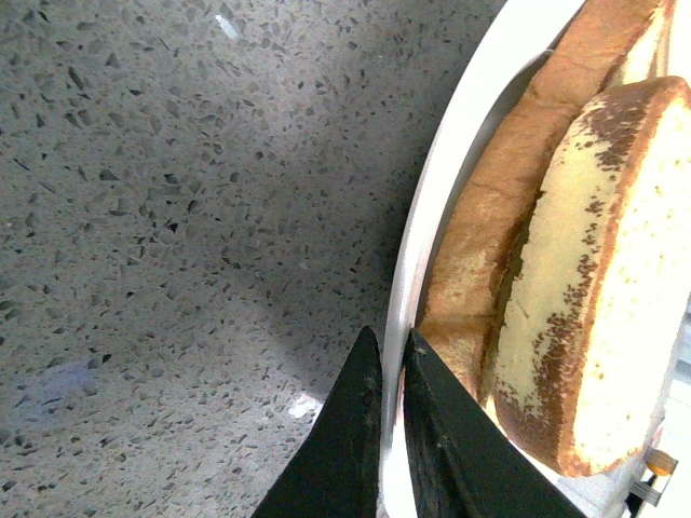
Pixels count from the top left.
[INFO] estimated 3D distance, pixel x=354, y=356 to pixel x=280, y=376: 1.7 in
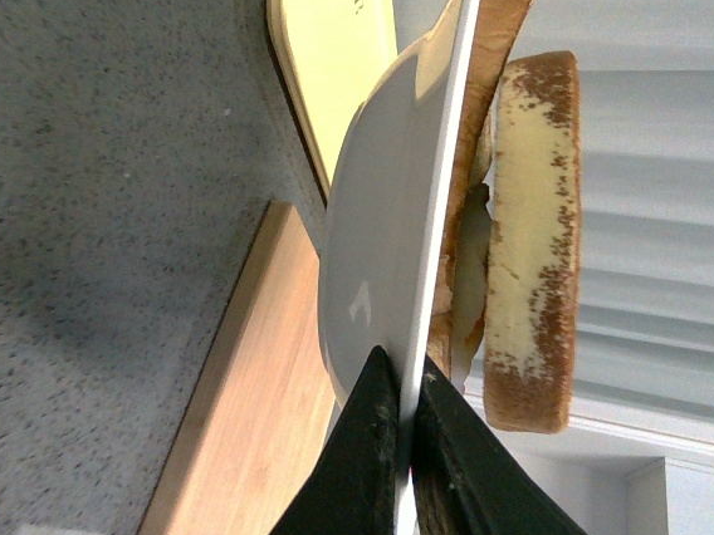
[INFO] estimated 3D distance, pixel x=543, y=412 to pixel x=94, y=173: 6.5 in
